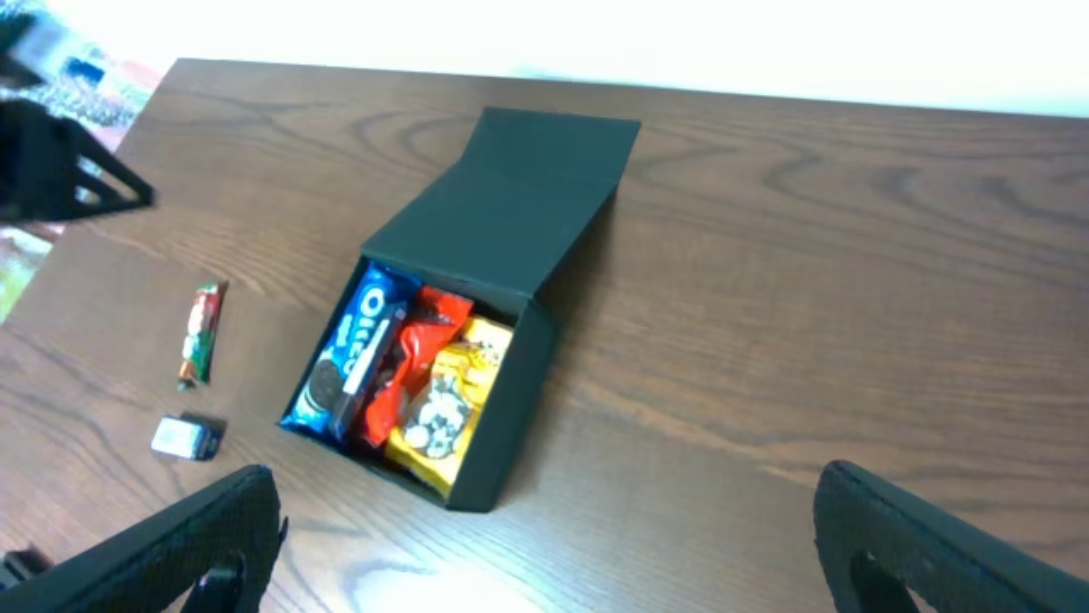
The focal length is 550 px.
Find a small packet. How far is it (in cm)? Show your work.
Location: (433, 435)
Opposite edges: (416, 473), (479, 317)
Span in the image = sqrt((479 - 416)**2 + (473 - 317)**2) = 168 px
Actual span ~ 15.0 cm
Depth = focal length * actual span / span in the image = 550 * 15.0 / 168 = 49.1 cm
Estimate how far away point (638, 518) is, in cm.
44.5
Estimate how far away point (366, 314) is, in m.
0.524
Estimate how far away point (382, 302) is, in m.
0.529
